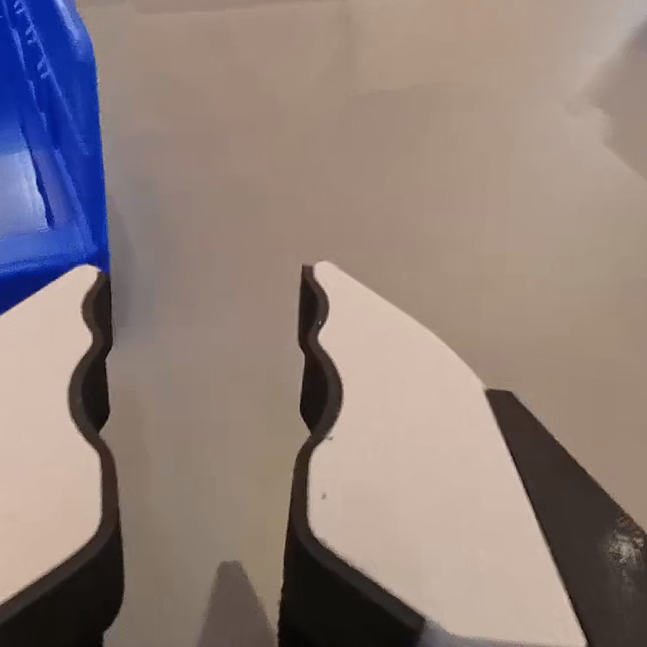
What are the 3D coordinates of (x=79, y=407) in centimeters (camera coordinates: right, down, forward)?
(-3.4, 1.2, 8.6)

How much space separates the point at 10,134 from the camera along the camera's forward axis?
28.4 cm

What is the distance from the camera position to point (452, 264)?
0.271 metres

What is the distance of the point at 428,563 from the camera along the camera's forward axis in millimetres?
72

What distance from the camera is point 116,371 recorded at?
20.8cm

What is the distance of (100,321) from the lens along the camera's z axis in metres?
0.116

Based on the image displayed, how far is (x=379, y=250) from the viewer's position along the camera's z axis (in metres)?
0.270

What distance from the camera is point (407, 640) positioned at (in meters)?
0.066

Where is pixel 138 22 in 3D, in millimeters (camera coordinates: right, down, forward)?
(-116, -186, 383)

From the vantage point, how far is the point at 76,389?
8.8 cm

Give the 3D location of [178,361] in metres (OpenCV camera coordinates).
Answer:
(-0.051, 0.013, 0.215)

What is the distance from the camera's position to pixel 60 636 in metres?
0.067
